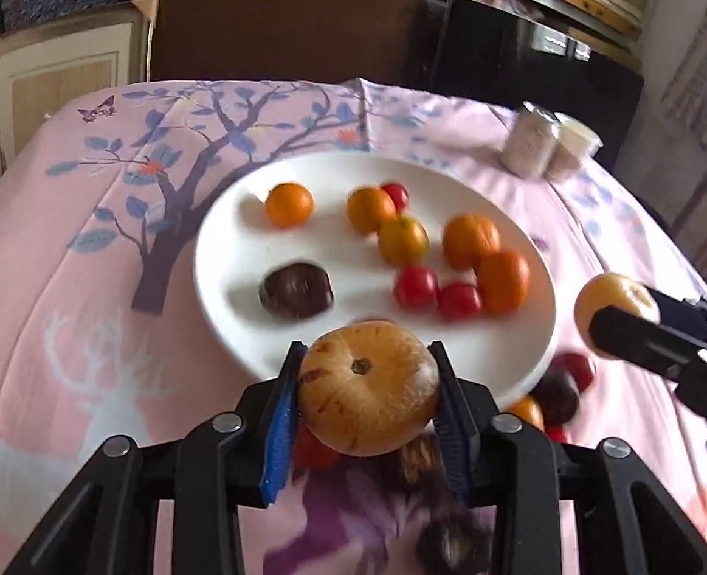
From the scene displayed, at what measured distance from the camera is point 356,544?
0.156 m

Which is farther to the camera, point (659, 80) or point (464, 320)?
point (659, 80)

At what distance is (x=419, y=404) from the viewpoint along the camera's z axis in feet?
0.324

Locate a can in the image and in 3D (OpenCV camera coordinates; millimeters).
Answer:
(532, 140), at (224, -181, 405)

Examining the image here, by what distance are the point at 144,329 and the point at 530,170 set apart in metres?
0.462

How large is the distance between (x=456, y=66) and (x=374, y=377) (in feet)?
3.756

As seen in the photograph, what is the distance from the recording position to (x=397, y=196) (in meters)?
0.303

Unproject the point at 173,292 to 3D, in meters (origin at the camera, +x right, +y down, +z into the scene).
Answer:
(-0.122, 0.005, 0.234)

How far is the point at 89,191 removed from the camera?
27.8cm

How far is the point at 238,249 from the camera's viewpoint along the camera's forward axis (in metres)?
0.252

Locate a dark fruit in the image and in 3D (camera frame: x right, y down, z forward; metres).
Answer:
(296, 289), at (-0.034, 0.002, 0.222)

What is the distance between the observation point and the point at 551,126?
39.2 centimetres

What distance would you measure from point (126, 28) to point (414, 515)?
3.911 ft

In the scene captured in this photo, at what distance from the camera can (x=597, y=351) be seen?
0.409 feet

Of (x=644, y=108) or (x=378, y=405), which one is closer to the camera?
(x=378, y=405)

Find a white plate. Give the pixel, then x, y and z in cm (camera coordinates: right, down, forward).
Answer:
(225, 250), at (-8.6, -2.4, 24.0)

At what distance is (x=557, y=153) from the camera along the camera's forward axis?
427mm

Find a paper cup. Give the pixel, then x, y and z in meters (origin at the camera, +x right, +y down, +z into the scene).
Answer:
(574, 143), at (0.293, -0.186, 0.405)

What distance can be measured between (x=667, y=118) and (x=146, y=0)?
191.0cm

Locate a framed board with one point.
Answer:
(67, 73)

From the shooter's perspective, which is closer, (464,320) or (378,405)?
(378,405)

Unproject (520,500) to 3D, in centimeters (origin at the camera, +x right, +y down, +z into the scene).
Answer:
(3.0, 4.0, 5.7)
